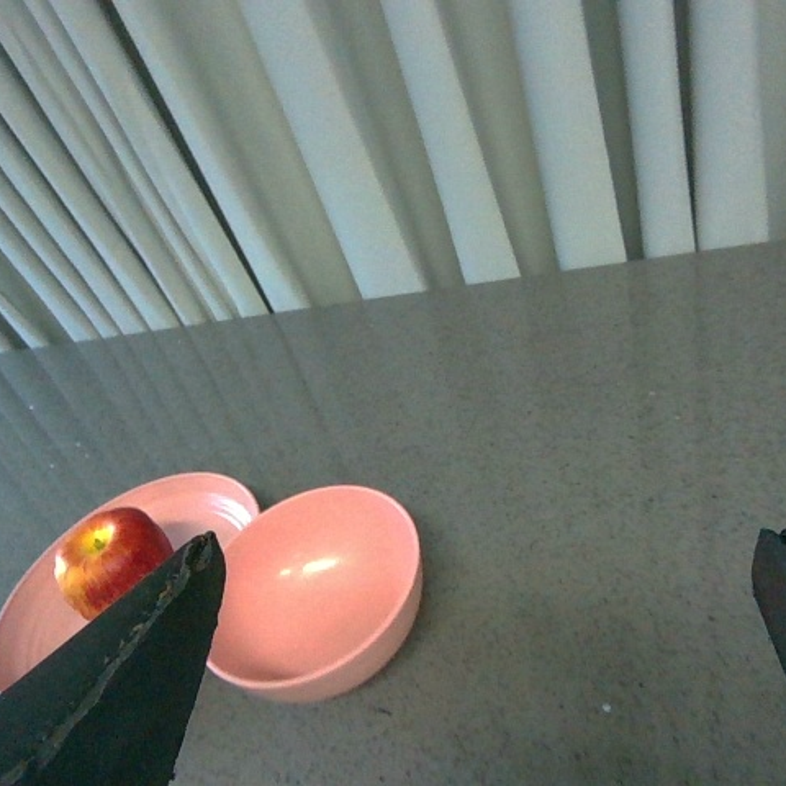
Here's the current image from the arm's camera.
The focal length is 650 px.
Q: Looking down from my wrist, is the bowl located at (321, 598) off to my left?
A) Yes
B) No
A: A)
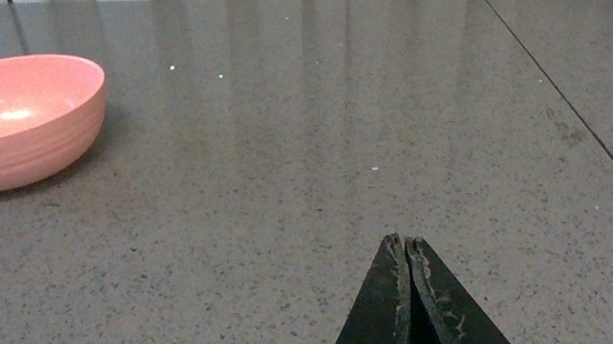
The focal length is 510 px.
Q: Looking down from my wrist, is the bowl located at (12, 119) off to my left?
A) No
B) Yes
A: B)
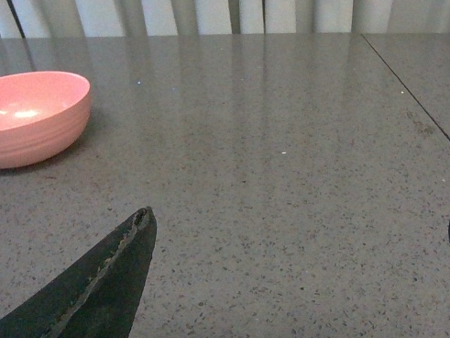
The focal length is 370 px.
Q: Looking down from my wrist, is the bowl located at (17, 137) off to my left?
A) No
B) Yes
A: B)
